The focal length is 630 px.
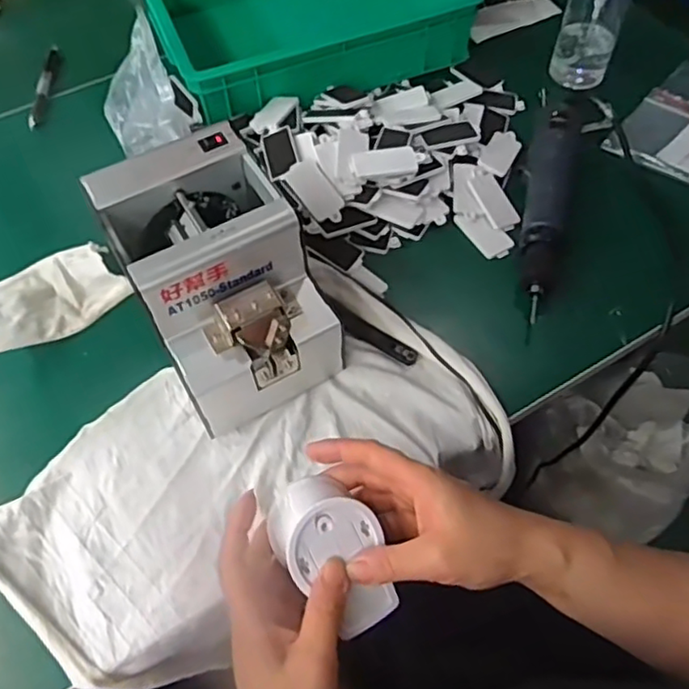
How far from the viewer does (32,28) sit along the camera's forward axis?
79.0 cm

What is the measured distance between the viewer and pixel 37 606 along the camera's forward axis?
448 millimetres

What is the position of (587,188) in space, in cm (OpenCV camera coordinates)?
(23.2, -15.0, 60.5)

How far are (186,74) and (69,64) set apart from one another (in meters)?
0.221

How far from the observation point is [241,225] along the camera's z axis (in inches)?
17.66

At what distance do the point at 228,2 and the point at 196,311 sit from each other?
0.565 metres

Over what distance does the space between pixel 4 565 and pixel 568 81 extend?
0.749m

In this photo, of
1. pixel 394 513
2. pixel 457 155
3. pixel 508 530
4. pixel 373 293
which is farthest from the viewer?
pixel 457 155

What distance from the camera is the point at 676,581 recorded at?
41.2 cm

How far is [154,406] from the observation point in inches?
20.89

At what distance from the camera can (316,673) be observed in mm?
349

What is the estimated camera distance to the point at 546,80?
0.731 metres

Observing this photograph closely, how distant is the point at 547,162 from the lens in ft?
2.019

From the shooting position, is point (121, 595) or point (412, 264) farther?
point (412, 264)

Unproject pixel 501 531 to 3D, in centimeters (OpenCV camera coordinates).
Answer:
(9.6, 11.4, 38.5)

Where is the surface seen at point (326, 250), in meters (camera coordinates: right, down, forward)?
(-0.017, -0.089, 0.597)

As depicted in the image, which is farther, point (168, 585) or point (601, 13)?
point (601, 13)

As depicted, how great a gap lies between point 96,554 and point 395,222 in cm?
38.6

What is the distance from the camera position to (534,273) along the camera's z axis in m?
0.576

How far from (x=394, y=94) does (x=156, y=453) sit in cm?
46.5

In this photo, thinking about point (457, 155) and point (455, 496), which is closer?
point (455, 496)

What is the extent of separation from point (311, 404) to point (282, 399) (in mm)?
26

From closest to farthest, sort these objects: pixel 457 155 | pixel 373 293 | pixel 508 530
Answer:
pixel 508 530 → pixel 373 293 → pixel 457 155
